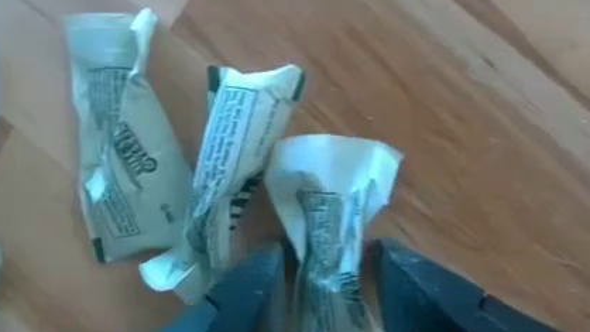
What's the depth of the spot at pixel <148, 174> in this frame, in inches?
4.3 inches
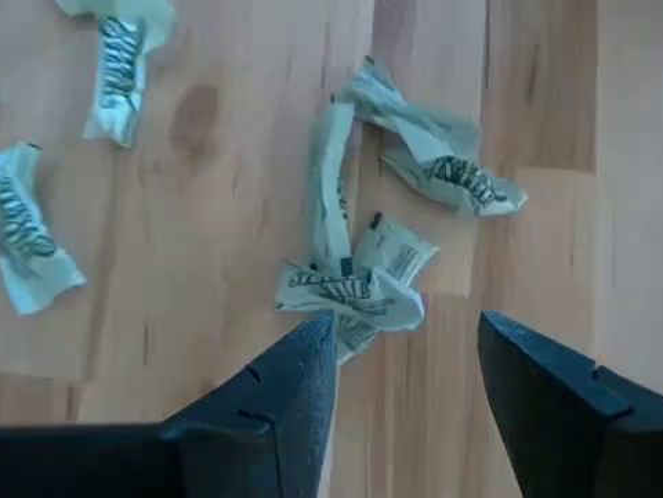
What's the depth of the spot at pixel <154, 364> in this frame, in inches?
6.5 inches
